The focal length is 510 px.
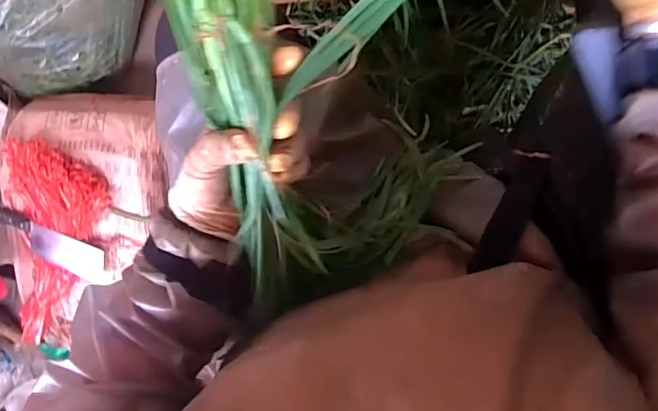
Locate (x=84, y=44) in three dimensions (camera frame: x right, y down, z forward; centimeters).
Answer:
(-45.3, -28.2, 82.8)

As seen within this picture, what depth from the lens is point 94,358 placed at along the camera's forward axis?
34.5cm

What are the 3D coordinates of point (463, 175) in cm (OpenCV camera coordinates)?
(12.8, -2.7, 47.7)

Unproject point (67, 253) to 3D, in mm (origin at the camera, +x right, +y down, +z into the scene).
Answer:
(-465, 101, 830)

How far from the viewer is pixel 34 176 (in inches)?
30.19

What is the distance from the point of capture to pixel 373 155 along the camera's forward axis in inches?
19.57

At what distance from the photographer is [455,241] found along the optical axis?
0.40 meters

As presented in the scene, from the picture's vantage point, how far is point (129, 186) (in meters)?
0.78

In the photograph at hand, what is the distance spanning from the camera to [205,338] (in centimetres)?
39.0

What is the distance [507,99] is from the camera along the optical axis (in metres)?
0.76

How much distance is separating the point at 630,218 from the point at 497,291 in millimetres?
101

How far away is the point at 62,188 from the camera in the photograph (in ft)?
2.50

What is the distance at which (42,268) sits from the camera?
84.6 cm
